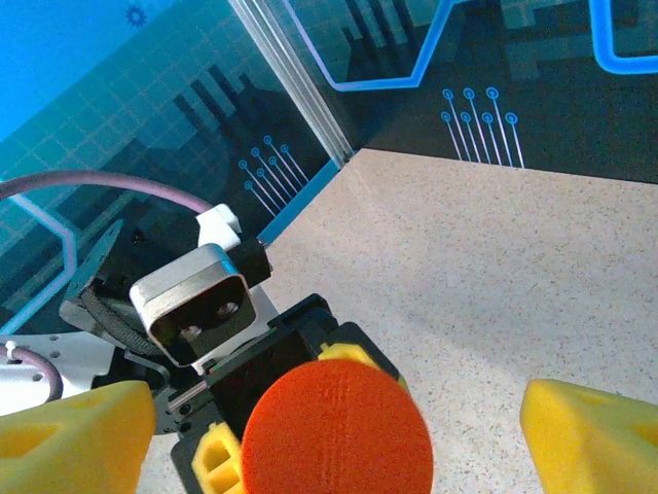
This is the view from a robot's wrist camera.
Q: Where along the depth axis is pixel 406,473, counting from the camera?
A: 9.7 cm
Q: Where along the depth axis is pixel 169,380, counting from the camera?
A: 27.5 cm
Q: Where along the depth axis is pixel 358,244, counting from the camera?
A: 66.5 cm
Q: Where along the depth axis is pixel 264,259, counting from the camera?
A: 18.5 cm
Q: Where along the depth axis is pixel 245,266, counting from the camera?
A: 17.9 cm
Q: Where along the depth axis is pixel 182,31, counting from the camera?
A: 67.9 cm
